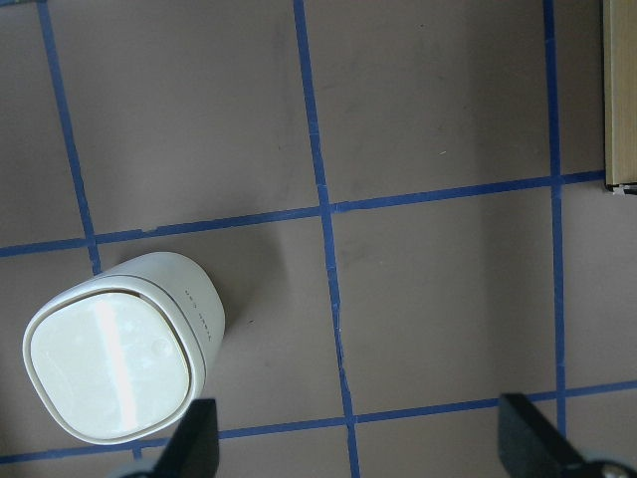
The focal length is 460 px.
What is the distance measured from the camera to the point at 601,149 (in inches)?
17.99

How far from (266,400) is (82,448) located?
0.22m

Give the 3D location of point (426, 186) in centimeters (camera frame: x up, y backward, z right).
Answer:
(4.9, -46.3, 10.3)

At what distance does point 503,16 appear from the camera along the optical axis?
43.2cm

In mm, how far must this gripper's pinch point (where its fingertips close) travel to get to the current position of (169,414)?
256

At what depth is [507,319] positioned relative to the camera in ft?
1.61

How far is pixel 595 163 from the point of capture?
0.46 m

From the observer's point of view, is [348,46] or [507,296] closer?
[348,46]

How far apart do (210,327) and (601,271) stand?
1.317 feet

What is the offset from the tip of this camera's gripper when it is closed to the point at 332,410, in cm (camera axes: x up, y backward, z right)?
(-13.4, -35.1, -0.1)

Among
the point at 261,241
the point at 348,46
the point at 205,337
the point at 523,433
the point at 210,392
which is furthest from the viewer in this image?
the point at 210,392

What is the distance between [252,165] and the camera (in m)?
0.46

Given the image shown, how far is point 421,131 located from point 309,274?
0.600 ft

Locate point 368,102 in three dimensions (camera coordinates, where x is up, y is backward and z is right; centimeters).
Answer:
(13.0, -44.7, 4.3)

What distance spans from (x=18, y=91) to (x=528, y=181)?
0.51m

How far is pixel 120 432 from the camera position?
1.203 ft

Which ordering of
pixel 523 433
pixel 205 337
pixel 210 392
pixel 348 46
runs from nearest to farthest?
pixel 523 433
pixel 205 337
pixel 348 46
pixel 210 392

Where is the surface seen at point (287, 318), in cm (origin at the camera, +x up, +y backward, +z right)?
(-8.7, -48.9, -4.0)

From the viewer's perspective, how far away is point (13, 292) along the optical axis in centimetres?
48.1

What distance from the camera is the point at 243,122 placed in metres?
0.45

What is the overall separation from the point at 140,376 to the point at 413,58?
0.37 m

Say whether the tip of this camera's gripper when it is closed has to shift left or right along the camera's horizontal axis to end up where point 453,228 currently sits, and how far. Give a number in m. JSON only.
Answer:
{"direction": "right", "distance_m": 0.121}

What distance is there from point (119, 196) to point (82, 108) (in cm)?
9.1

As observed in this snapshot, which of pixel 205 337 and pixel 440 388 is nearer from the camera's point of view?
pixel 205 337

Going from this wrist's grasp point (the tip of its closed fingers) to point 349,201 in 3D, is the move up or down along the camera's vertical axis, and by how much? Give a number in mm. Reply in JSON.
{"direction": "up", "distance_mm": 95}

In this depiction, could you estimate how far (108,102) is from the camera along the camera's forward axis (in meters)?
0.44

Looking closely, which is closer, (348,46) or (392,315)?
(348,46)
